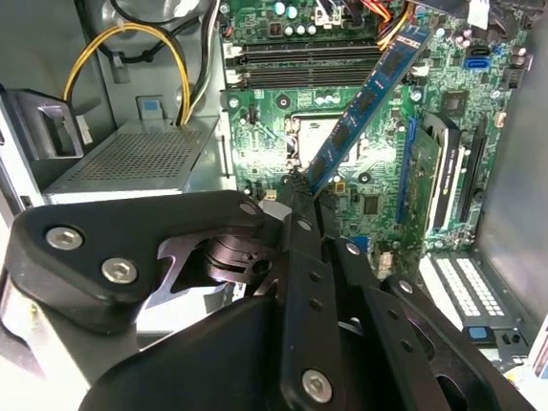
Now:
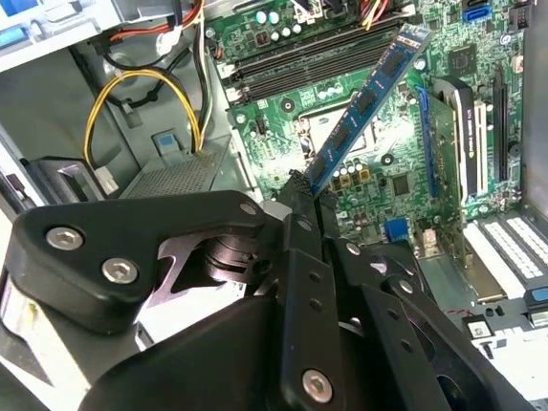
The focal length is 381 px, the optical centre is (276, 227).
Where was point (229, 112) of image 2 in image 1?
[223, 93]
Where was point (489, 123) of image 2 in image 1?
[463, 167]
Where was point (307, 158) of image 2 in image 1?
[289, 158]
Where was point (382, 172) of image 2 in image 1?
[356, 189]
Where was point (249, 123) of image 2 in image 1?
[240, 110]
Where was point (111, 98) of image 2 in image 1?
[103, 47]
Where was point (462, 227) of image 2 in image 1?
[420, 256]
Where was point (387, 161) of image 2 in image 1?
[364, 179]
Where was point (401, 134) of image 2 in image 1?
[383, 157]
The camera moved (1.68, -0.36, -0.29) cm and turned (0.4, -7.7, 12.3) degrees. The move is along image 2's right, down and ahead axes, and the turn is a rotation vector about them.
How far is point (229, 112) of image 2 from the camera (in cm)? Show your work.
Same point in image 1: (223, 93)
Lens distortion: small
Without the rotation = (223, 93) rotated by (-0.4, 7.7, -12.3) degrees = (248, 107)
Shift in x = 248 - 229 = 19 px
Pixels from centre = 248 - 276 = -28 px
Depth = (focal length * move right - pixels from centre * move ahead) / shift = (381 * 1.68 - (-28) * (-0.29)) / 19 = (640.08 - 8.12) / 19 = 631.96 / 19 = 33.3 cm
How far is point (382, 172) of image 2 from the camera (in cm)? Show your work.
Same point in image 1: (356, 189)
Lens distortion: small
Without the rotation = (356, 189) rotated by (-0.4, 7.7, -12.3) degrees = (401, 168)
Shift in x = 401 - 382 = 19 px
Pixels from centre = 401 - 276 = 125 px
Depth = (focal length * move right - pixels from centre * move ahead) / shift = (381 * 1.68 - 125 * (-0.29)) / 19 = (640.08 - (-36.25)) / 19 = 676.33 / 19 = 35.6 cm
